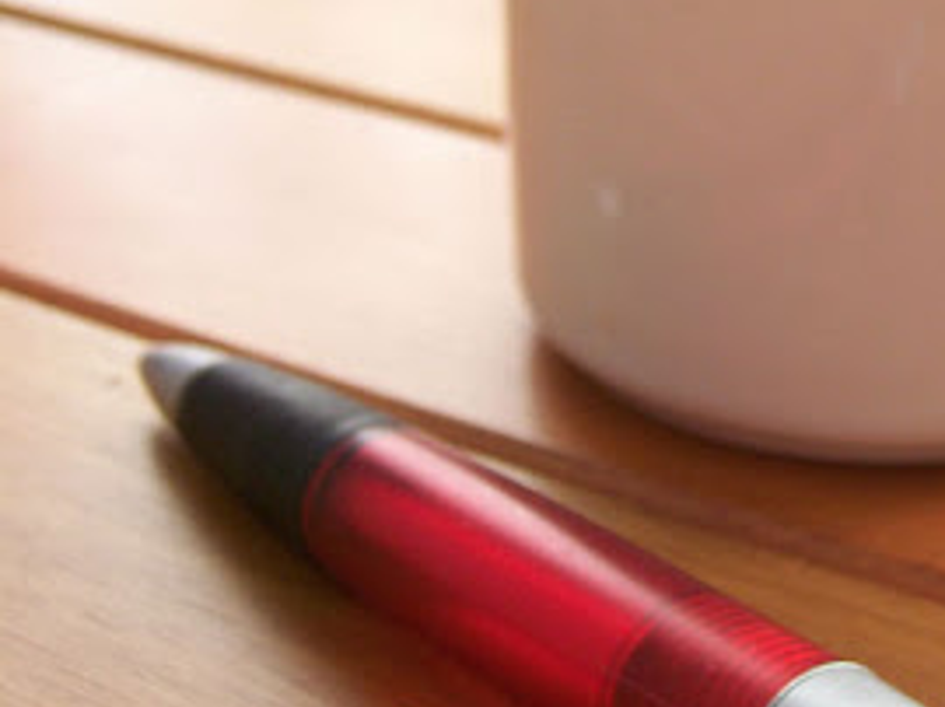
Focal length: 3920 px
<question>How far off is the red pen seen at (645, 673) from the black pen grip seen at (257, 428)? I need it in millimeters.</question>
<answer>61 mm</answer>
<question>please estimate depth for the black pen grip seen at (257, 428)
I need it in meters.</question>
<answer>0.377 m</answer>
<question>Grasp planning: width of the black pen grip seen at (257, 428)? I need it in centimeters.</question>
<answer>1.2 cm</answer>
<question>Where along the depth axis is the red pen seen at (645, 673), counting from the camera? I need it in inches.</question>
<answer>13.1 in</answer>
